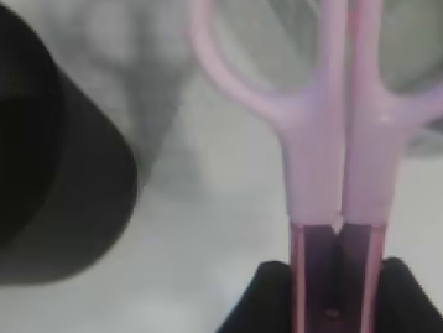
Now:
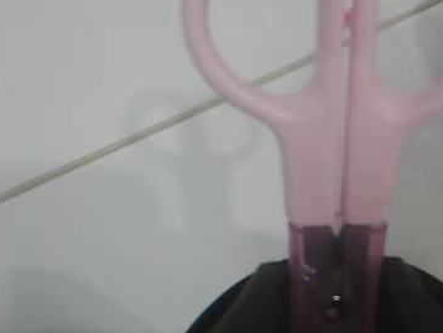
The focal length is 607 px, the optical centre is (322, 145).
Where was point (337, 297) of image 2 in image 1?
moved
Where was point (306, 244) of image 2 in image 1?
moved
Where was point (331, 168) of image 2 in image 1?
moved
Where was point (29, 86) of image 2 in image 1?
out of view
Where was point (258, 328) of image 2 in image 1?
on the gripper
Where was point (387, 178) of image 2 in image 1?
moved
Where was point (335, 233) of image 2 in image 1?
moved
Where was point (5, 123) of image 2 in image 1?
out of view
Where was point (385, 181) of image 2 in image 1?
moved
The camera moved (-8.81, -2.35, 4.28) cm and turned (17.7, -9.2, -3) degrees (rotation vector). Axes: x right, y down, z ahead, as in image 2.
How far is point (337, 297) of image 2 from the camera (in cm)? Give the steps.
Match in image 1: it moved, so can't triangulate
Estimated depth ≈ 10.8 cm
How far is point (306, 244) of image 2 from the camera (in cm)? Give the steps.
Match in image 1: it moved, so can't triangulate
Estimated depth ≈ 10.6 cm
